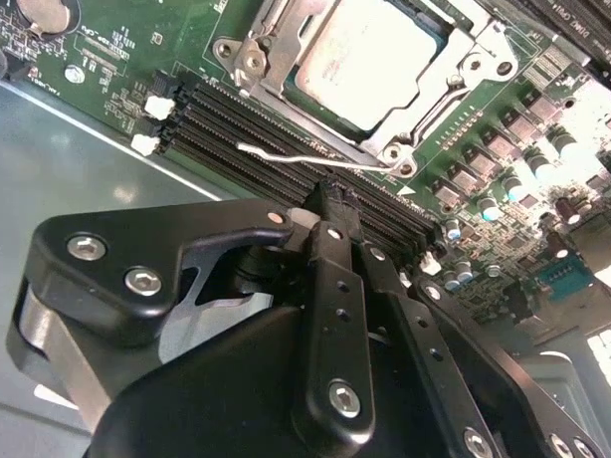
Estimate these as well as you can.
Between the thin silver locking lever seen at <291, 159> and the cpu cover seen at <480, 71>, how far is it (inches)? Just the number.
3.3
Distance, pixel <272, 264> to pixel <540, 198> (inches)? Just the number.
5.7
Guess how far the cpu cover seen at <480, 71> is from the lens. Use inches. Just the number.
5.7
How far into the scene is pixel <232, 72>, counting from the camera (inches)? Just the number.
6.3
